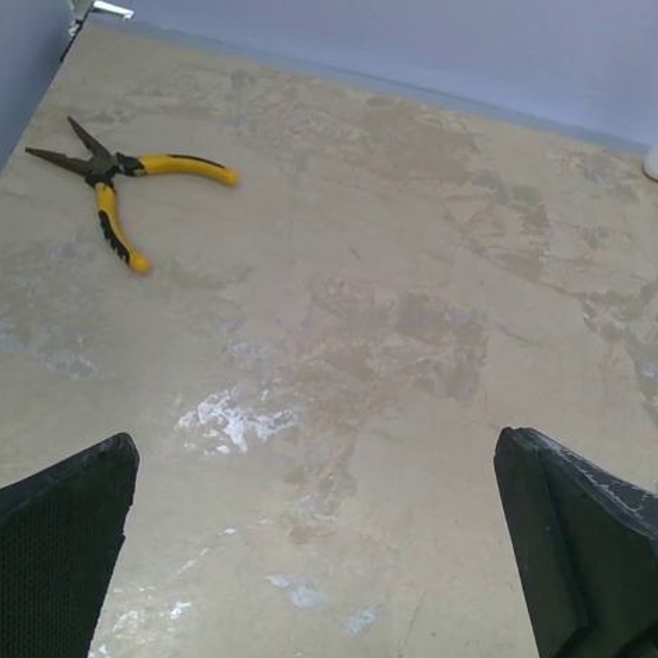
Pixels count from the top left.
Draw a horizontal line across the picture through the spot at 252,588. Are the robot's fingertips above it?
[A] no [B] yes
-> [B] yes
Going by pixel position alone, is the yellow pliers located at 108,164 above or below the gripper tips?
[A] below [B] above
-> [B] above
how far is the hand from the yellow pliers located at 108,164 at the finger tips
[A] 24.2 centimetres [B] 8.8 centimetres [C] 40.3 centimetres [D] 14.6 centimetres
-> [C] 40.3 centimetres
